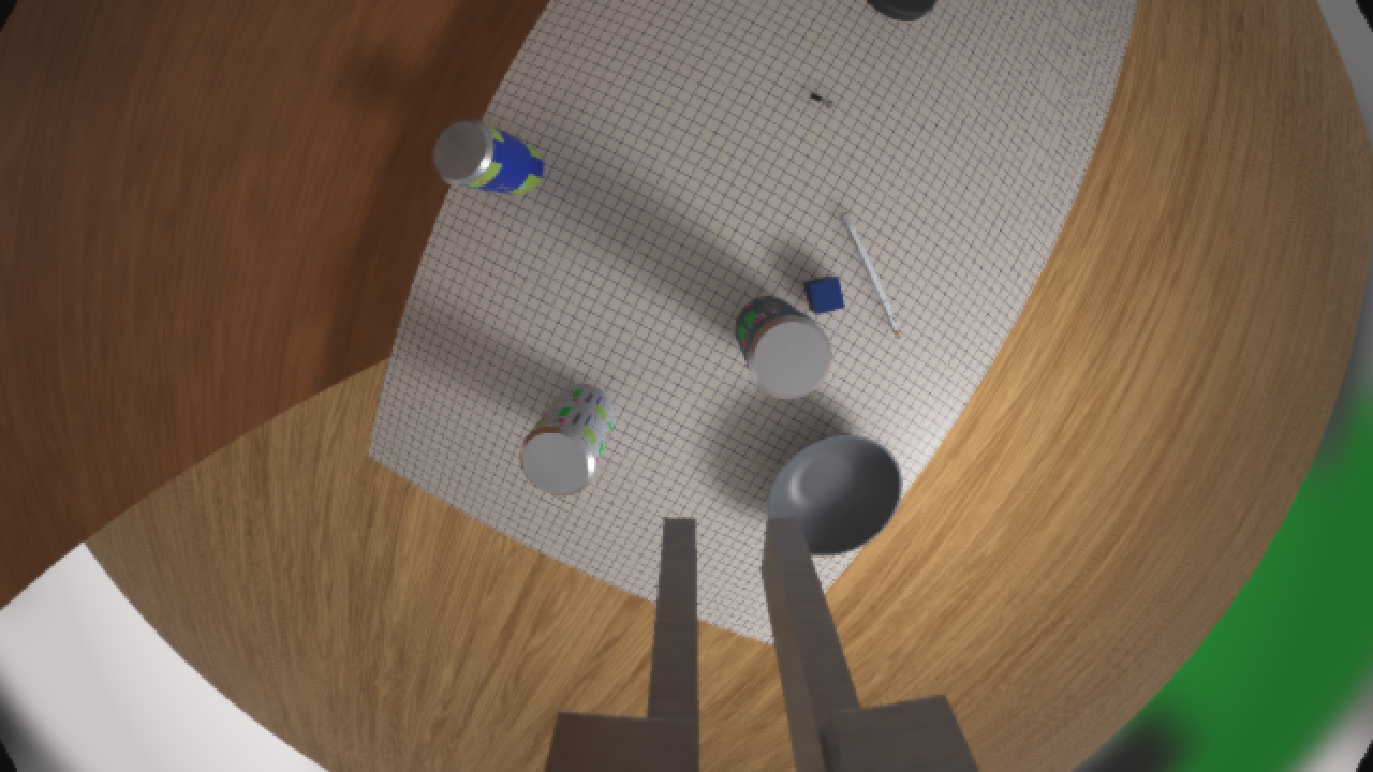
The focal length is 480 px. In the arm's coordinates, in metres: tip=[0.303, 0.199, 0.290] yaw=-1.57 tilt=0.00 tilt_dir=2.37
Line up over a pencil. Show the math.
Pencil: at (869, 271)
Spot straight below the gripper: (701, 304)
Offset right in the image ≈ 0.166 m
Offset up in the image ≈ 0.041 m
Image right, in the arm's axes = (cos(yaw), sin(yaw)) = (cos(-1.57), sin(-1.57)) = (0.001, -1.000)
Image up, in the arm's axes = (-sin(yaw), cos(yaw)) = (1.000, 0.001)
Move = offset right · image right + offset up · image up = 0.166 · (0.001, -1.000) + 0.041 · (1.000, 0.001) = (0.041, -0.166) m
Goal = tip + move = (0.303, 0.199) + (0.041, -0.166) = (0.344, 0.033) m
Length of the move = √(0.041² + (-0.166)²) = 0.171 m
Lined up already (within 0.02 m)? 0.171 ≥ 0.02, so no
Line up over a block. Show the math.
Block: at (824, 294)
Spot straight below the gripper: (701, 304)
Offset right in the image ≈ 0.114 m
Offset up in the image ≈ 0.017 m
Image right, in the arm's axes = (cos(yaw), sin(yaw)) = (cos(-1.57), sin(-1.57)) = (0.001, -1.000)
Image up, in the arm's axes = (-sin(yaw), cos(yaw)) = (1.000, 0.001)
Move = offset right · image right + offset up · image up = 0.114 · (0.001, -1.000) + 0.017 · (1.000, 0.001) = (0.017, -0.114) m
Goal = tip + move = (0.303, 0.199) + (0.017, -0.114) = (0.320, 0.085) m
Length of the move = √(0.017² + (-0.114)²) = 0.115 m
Lined up already (within 0.02 m)? 0.115 ≥ 0.02, so no
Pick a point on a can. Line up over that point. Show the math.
Can: at (781, 348)
Spot straight below the gripper: (701, 304)
Offset right in the image ≈ 0.058 m
Offset up in the image ≈ -0.014 m
Image right, in the arm's axes = (cos(yaw), sin(yaw)) = (cos(-1.57), sin(-1.57)) = (0.001, -1.000)
Image up, in the arm's axes = (-sin(yaw), cos(yaw)) = (1.000, 0.001)
Move = offset right · image right + offset up · image up = 0.058 · (0.001, -1.000) + (-0.014) · (1.000, 0.001) = (-0.014, -0.058) m
Goal = tip + move = (0.303, 0.199) + (-0.014, -0.058) = (0.289, 0.141) m
Length of the move = √((-0.014)² + (-0.058)²) = 0.060 m
Lined up already (within 0.02 m)? 0.060 ≥ 0.02, so no
